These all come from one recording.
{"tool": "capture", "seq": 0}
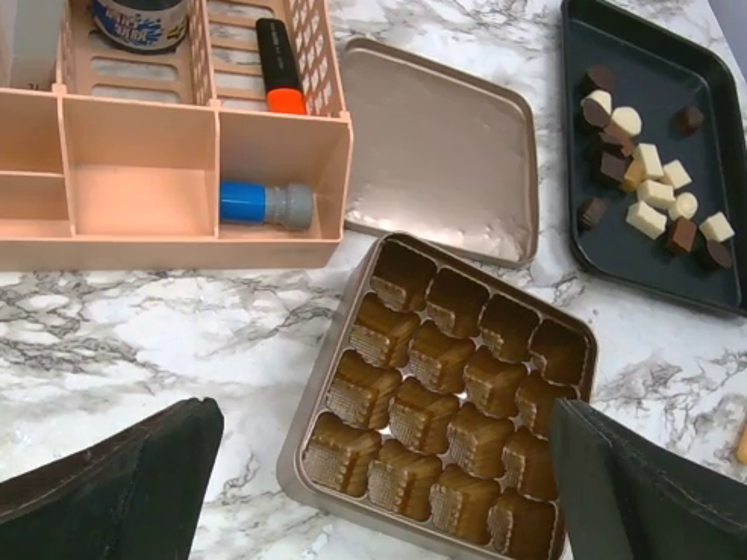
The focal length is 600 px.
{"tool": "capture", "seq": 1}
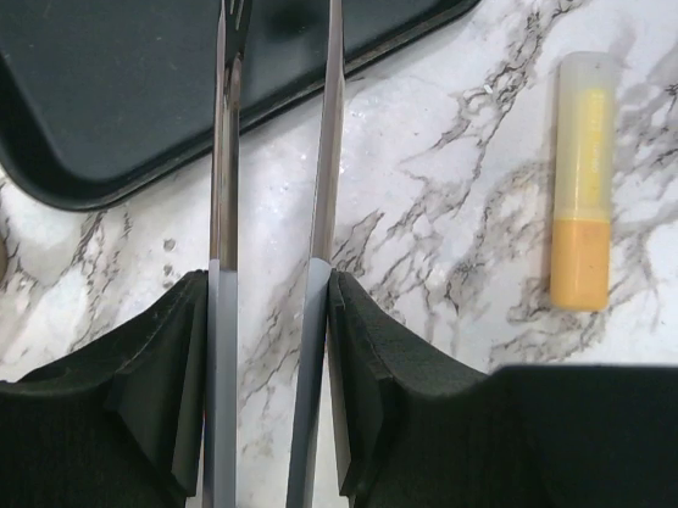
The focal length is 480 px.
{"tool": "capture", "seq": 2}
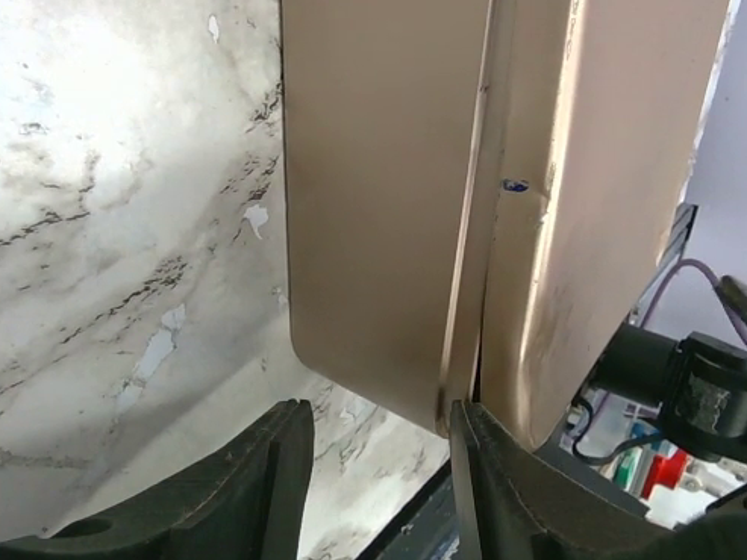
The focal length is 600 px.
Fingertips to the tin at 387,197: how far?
It's 0.053 metres.
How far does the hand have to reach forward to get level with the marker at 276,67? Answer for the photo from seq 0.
Something like 0.370 metres.
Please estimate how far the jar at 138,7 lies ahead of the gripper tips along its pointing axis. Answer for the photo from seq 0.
That'd be 0.343 metres.
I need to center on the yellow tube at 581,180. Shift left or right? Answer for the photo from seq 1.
Right, as far as I can tell.
